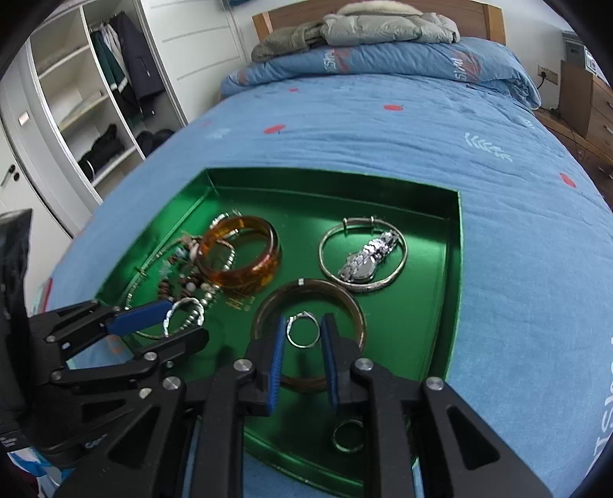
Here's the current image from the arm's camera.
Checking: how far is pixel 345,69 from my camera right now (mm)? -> Depth: 736mm.
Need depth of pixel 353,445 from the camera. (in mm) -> About 99mm from the camera.
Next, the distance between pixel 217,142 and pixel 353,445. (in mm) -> About 543mm.
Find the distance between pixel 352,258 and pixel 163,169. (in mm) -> Approximately 513mm.
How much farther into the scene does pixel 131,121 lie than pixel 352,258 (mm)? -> Looks like 720mm.
